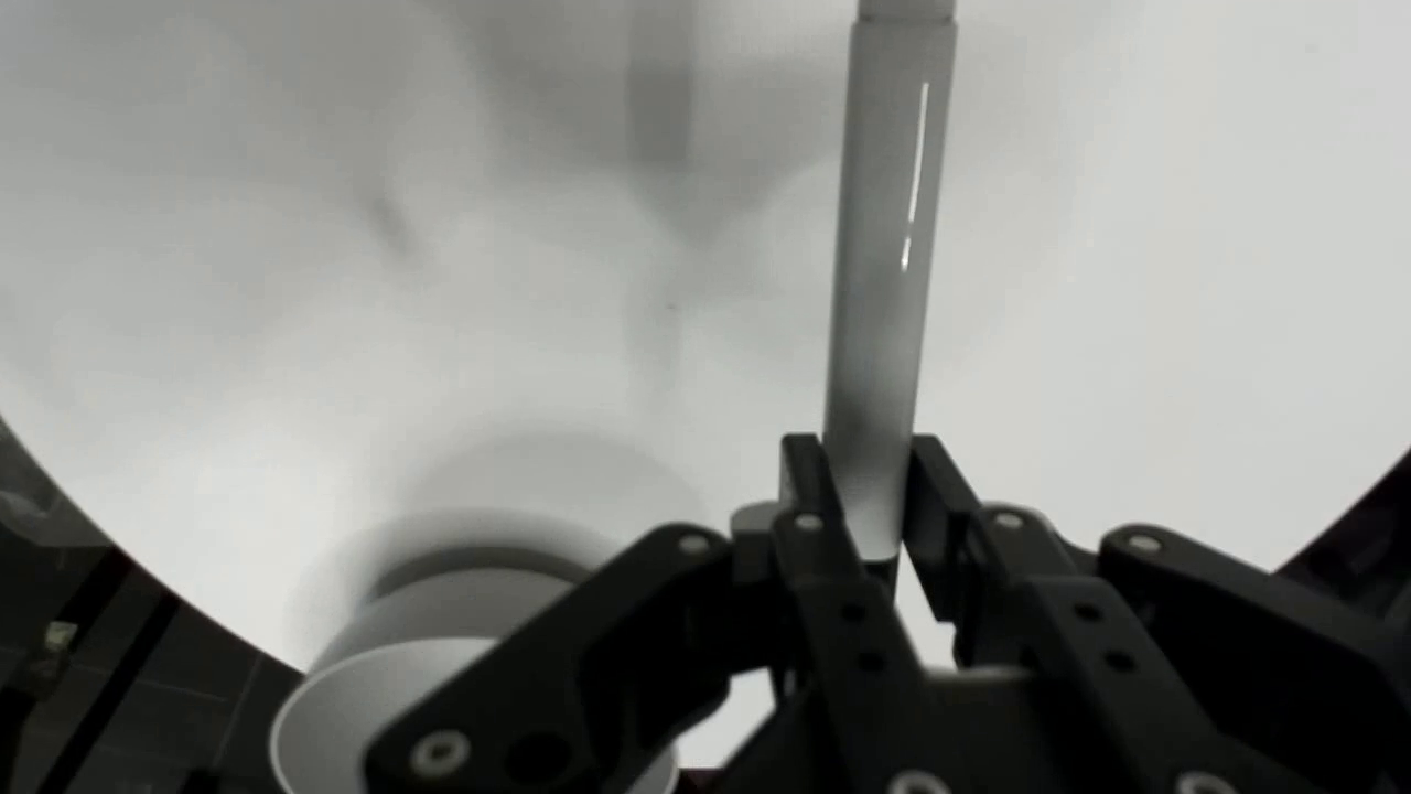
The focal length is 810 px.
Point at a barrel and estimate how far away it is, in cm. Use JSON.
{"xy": [891, 221], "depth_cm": 14.3}
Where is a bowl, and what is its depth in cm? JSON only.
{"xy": [376, 706], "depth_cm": 36.2}
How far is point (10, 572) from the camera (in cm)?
141.5
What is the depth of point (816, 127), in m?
0.264
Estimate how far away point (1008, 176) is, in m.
0.278
